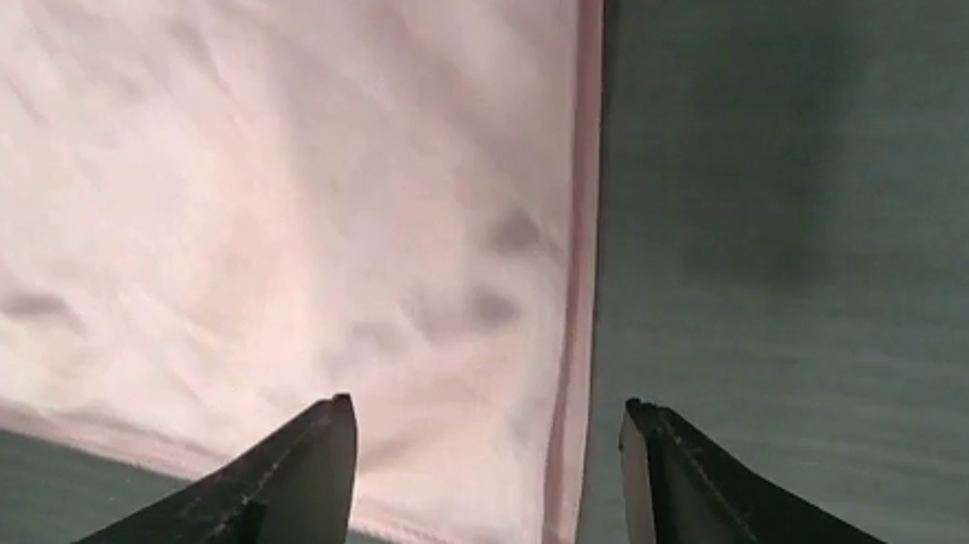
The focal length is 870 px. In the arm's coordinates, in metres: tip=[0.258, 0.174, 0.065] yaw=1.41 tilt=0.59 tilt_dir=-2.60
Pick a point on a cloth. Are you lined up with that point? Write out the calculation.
Cloth: at (201, 95)
Going straight down, the gripper lands at: (580, 318)
Gap right in the picture ≈ -0.095 m
Gap up in the picture ≈ 0.041 m
Picture right, in the arm's axes = (cos(yaw), sin(yaw)) = (cos(1.41), sin(1.41)) = (0.160, 0.987)
Picture up, in the arm's axes = (-sin(yaw), cos(yaw)) = (-0.987, 0.160)
Move = gap right × picture right + gap up × picture up = -0.095 × (0.160, 0.987) + 0.041 × (-0.987, 0.160) = (-0.056, -0.087) m
Target = tip + move = (0.258, 0.174) + (-0.056, -0.087) = (0.202, 0.087) m
Length of the move = √((-0.056)² + (-0.087)²) = 0.103 m
Lined up (within 0.02 m)? 0.103 ≥ 0.02, so no
